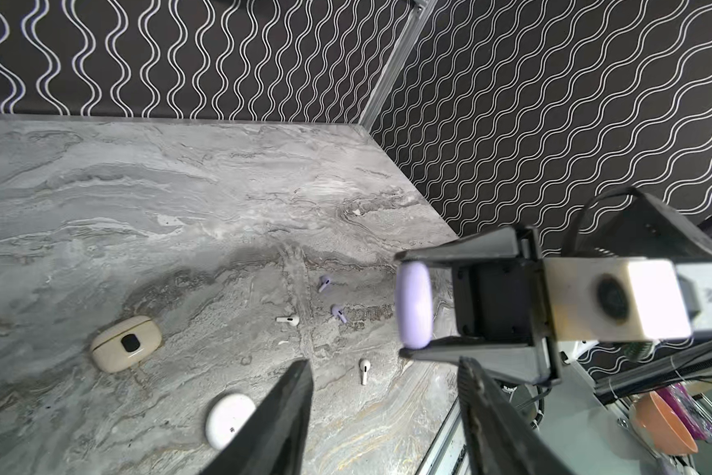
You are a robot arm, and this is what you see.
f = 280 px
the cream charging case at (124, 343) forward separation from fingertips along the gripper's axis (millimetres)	148
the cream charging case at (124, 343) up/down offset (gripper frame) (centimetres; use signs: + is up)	-15.7
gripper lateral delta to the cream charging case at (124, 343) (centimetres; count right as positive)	-27.7
